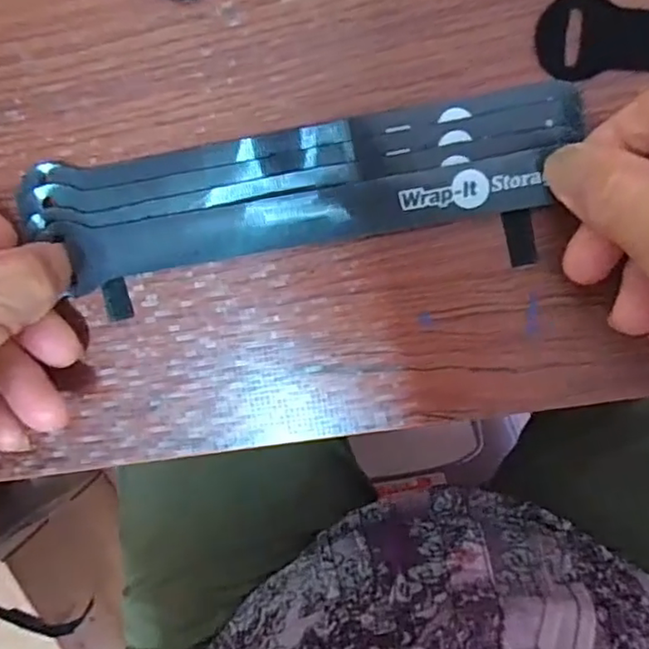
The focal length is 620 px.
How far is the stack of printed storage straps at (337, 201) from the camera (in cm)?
22.0
